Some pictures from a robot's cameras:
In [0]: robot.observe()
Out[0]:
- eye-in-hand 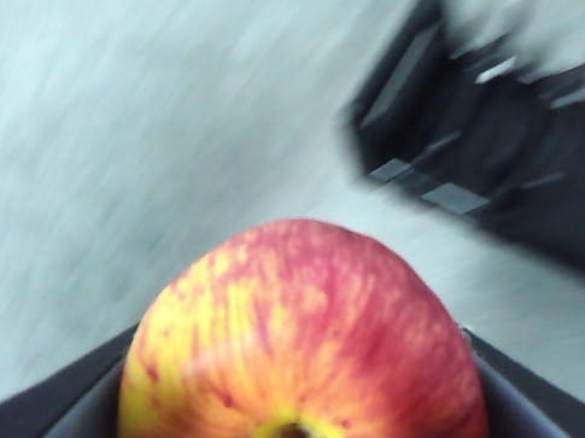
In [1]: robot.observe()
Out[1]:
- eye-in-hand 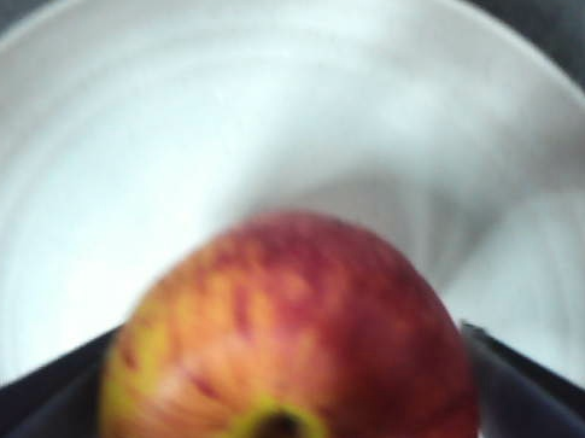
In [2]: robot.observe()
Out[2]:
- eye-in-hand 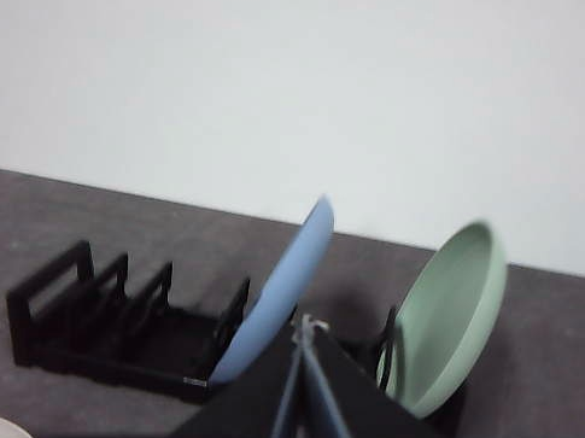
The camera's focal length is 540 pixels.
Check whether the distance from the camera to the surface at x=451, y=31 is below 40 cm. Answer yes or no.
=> no
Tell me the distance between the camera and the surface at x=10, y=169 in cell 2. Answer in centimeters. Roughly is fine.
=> About 94 cm from the camera.
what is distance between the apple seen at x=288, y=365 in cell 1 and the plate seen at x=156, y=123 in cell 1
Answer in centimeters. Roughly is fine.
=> Best guess: 8 cm.
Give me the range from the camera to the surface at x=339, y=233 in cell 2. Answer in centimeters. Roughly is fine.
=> Approximately 85 cm.
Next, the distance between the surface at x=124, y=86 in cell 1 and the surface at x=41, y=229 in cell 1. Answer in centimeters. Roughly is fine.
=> The distance is about 4 cm.
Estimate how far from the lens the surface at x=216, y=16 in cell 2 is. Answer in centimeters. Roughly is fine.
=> I'd say 77 cm.
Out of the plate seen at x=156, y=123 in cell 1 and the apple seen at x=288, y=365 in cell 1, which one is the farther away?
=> The plate is deeper.
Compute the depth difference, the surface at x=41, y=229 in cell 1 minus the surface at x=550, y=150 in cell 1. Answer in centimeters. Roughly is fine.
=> 2 cm more distance.
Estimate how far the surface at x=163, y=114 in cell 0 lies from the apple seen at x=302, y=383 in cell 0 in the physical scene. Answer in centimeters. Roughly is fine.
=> Roughly 36 cm in a straight line.
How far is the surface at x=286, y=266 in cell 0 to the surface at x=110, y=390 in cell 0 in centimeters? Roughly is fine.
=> My estimate is 4 cm.
